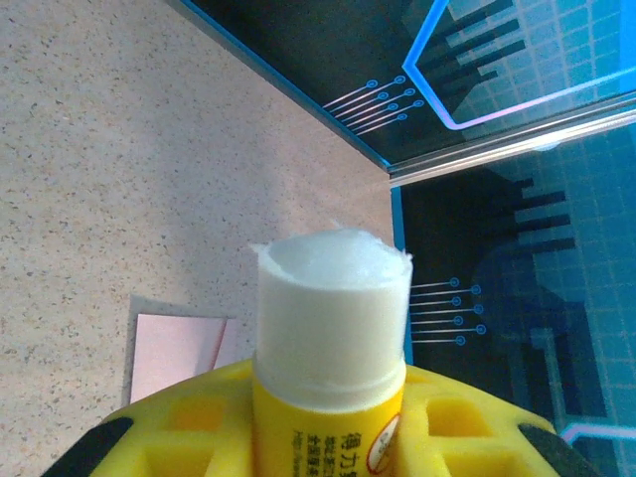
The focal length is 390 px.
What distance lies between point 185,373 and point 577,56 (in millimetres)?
660

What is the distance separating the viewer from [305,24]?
496mm

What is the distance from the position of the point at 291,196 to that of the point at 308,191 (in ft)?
0.136

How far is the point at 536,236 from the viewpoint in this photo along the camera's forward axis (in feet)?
2.269

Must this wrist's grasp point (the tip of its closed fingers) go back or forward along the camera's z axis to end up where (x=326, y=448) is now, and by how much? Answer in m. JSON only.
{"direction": "back", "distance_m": 0.033}

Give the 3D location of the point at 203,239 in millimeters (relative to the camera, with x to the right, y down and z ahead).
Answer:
(-117, 2, 394)

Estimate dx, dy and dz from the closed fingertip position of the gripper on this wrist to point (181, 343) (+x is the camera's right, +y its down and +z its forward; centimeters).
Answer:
(-12.5, 6.1, 25.7)

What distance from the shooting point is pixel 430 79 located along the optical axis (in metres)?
0.599

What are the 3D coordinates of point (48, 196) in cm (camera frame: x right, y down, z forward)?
(-20.0, -3.1, 28.4)

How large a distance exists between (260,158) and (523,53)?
40.6 cm

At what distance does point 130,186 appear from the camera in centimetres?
33.9

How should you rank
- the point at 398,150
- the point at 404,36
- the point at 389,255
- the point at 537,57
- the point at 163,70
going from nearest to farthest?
the point at 389,255 → the point at 163,70 → the point at 404,36 → the point at 537,57 → the point at 398,150

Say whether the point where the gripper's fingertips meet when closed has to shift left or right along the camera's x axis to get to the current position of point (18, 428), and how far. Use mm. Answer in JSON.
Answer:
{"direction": "left", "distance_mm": 194}

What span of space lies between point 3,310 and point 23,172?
0.097 metres

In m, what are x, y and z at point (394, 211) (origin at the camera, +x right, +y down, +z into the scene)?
(0.167, -0.059, 0.852)

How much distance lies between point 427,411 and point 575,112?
77.5 cm

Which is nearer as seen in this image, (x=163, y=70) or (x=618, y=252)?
(x=163, y=70)

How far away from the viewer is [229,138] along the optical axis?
1.474 feet

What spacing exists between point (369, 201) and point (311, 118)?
0.194 m

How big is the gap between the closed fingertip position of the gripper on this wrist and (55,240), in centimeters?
27.4

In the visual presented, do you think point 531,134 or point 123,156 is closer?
point 123,156

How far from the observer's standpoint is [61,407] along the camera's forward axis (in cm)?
26.7

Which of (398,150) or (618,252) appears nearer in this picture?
(618,252)

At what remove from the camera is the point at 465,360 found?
715mm

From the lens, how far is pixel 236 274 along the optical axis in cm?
42.0

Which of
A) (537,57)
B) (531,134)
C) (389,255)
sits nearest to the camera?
(389,255)

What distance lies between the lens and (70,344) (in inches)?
10.96
